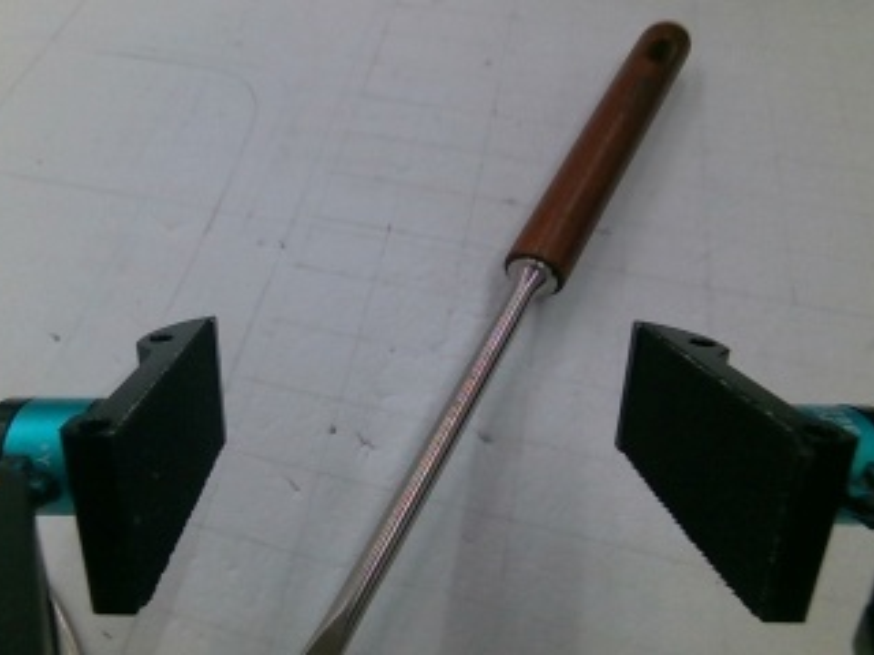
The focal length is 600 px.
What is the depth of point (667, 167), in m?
0.197
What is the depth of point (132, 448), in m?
0.073
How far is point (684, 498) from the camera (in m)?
0.086
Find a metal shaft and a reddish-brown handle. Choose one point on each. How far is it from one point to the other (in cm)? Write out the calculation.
Metal shaft: pixel (533, 277), depth ≈ 15.6 cm
Reddish-brown handle: pixel (558, 230), depth ≈ 16.0 cm
Gap in the image plane ≈ 1.5 cm
Depth gap = 16.0 - 15.6 = 0.4 cm
Total distance = sqrt(gap in the image plane^2 + depth gap^2) = sqrt(1.5^2 + 0.4^2) = 1.6 cm
